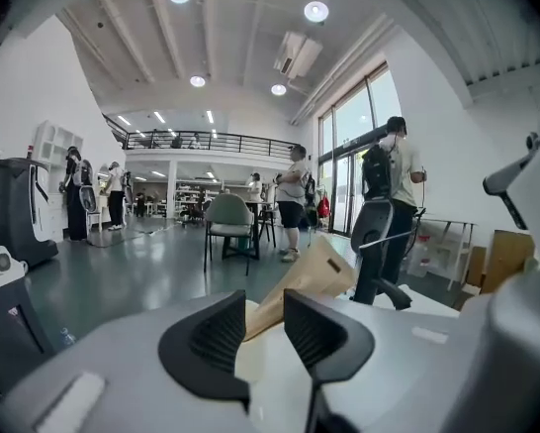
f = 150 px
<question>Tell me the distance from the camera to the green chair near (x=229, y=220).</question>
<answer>About 1.35 m.</answer>
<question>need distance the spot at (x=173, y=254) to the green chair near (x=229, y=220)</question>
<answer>About 1.17 m.</answer>
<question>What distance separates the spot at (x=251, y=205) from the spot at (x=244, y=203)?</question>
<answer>About 0.64 m.</answer>
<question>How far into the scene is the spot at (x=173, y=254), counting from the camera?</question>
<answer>About 1.82 m.</answer>
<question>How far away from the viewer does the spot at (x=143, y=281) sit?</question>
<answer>About 1.02 m.</answer>
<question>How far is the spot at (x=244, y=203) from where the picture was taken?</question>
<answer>About 1.36 m.</answer>
